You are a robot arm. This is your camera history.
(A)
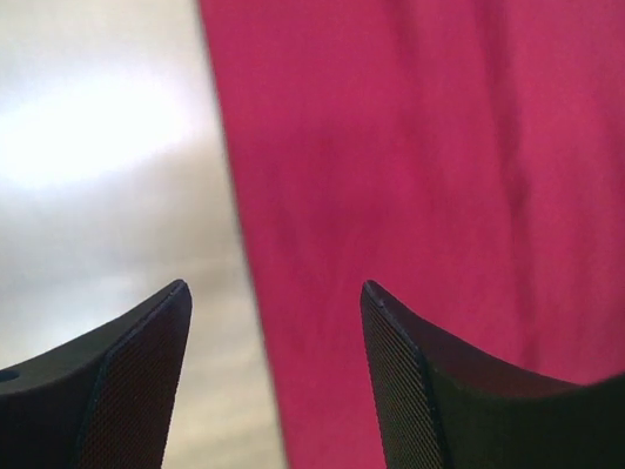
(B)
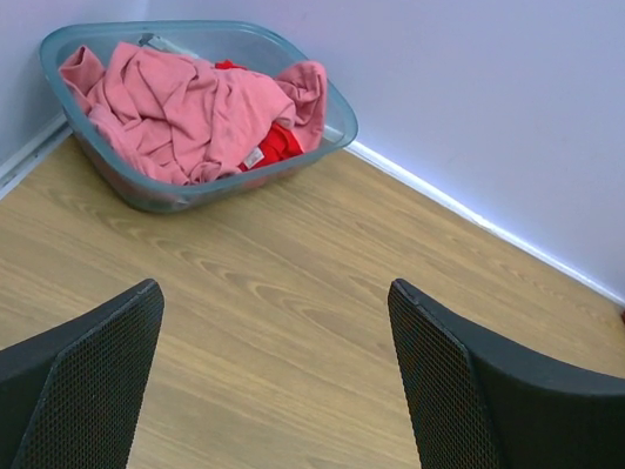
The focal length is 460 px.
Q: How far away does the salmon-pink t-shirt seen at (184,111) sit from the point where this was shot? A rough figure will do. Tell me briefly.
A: Close to 501 millimeters.
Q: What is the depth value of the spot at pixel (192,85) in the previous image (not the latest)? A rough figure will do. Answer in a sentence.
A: I'd estimate 224 millimeters.
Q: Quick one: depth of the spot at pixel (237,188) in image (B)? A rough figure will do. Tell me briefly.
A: 501 millimeters from the camera.
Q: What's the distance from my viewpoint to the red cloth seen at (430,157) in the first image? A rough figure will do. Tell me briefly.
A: 257 millimeters from the camera.
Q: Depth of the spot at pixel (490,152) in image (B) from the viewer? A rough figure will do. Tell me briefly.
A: Roughly 709 millimeters from the viewpoint.
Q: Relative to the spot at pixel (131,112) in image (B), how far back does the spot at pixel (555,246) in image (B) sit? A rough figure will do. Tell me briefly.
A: About 310 millimeters further away.
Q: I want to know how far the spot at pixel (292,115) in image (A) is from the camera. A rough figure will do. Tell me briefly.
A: Around 235 millimeters.
